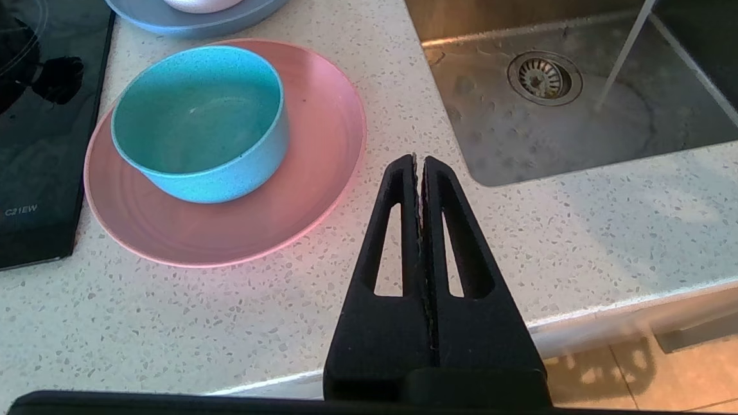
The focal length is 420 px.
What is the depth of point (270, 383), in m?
0.248
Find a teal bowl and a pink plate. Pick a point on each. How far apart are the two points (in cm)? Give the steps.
Teal bowl: pixel (200, 126), depth ≈ 32.9 cm
Pink plate: pixel (182, 234), depth ≈ 29.4 cm
Gap across the image ≈ 8.1 cm
Depth gap = 32.9 - 29.4 = 3.5 cm
Total distance = √(gap across the image² + depth gap²) = √(8.1² + 3.5²) = 8.8 cm
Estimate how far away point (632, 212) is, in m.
0.302
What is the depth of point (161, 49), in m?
0.389
